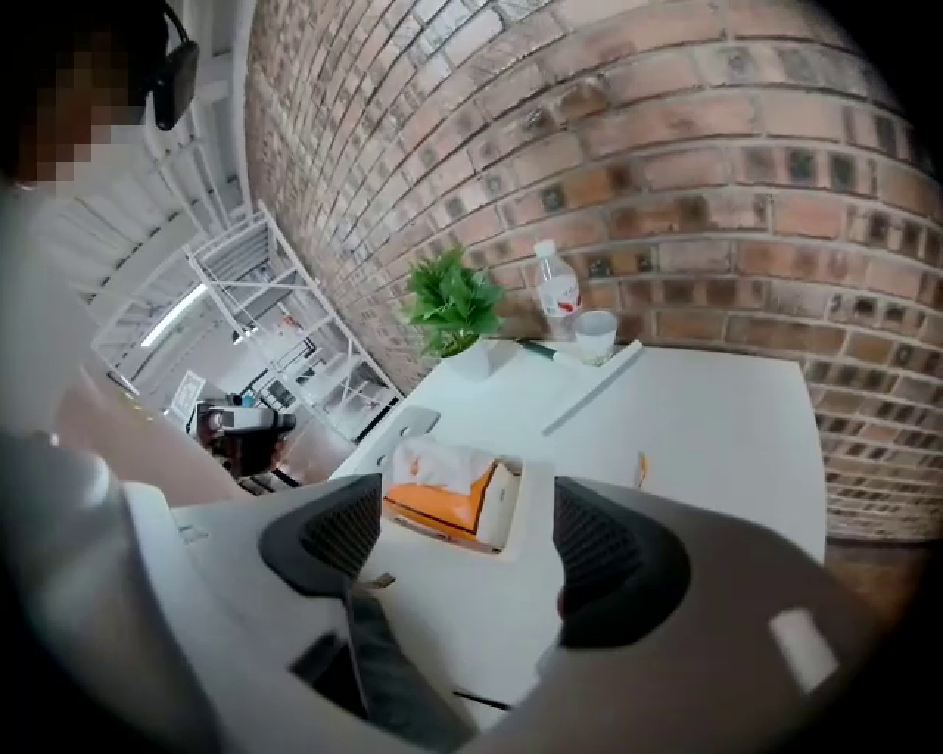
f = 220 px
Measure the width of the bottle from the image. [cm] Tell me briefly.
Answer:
The breadth of the bottle is about 6.7 cm.
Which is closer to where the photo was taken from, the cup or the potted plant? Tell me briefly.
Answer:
For the cup versus the potted plant, closer to the camera is the cup.
